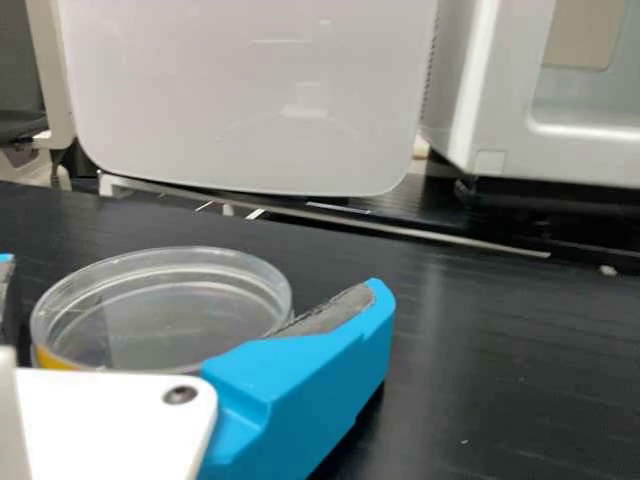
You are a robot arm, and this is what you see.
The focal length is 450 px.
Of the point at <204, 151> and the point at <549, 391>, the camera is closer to the point at <549, 391>.
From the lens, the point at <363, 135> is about 33.2 centimetres away.
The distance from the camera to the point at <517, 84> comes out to 27.2 centimetres.
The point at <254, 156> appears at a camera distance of 35.0 centimetres.
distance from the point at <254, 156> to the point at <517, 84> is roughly 18.8 centimetres
